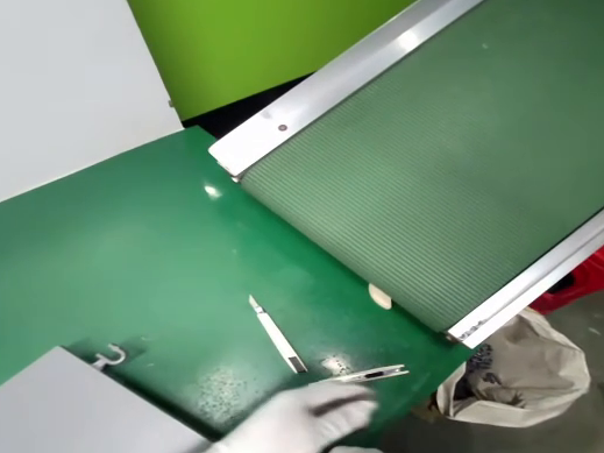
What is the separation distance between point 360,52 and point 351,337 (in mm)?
536

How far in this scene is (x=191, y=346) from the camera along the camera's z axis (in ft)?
1.723

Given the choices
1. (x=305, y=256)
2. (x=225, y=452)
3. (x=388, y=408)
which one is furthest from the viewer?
(x=305, y=256)

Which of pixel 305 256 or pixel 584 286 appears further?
pixel 584 286

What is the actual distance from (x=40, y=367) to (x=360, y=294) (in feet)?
1.362

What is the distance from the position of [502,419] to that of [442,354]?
29.7 cm

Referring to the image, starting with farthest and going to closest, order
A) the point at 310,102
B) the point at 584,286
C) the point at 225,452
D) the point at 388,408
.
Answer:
the point at 584,286 > the point at 310,102 > the point at 388,408 > the point at 225,452

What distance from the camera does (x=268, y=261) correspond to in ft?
2.001

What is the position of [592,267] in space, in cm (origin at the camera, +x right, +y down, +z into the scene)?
(87.4, 15.8, 98.4)

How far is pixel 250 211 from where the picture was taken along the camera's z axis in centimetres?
66.3

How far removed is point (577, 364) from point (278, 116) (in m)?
0.884

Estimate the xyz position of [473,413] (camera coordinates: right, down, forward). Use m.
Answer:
(0.314, 0.458, 0.594)

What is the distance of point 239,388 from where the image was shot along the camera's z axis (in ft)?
1.594

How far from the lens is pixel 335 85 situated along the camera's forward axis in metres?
0.555

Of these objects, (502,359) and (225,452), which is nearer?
(225,452)

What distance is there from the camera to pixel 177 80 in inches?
27.00

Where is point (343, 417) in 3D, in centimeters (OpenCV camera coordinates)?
(3.4, 21.2, 28.5)

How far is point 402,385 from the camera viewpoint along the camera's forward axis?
48.4cm

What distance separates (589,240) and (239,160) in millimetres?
492

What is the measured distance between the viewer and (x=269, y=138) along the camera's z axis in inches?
22.19

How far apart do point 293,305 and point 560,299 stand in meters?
1.115

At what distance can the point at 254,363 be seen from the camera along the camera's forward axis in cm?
50.3
